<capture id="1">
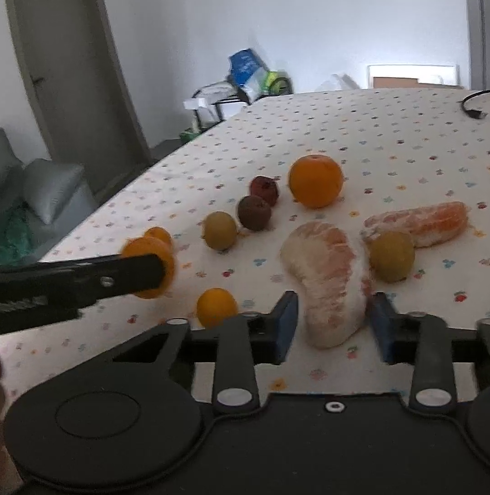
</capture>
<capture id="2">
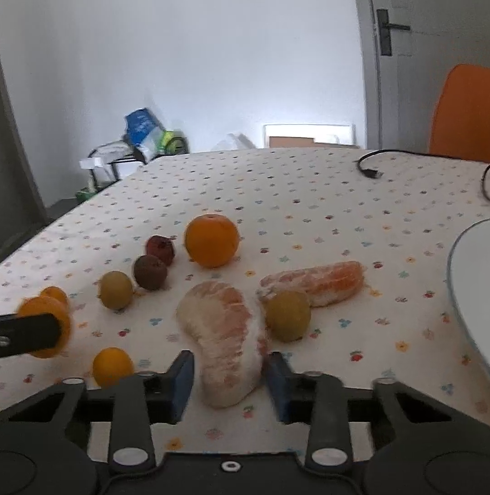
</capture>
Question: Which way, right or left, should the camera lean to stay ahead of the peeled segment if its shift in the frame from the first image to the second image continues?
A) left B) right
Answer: A

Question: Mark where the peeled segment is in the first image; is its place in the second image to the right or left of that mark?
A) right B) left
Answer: B

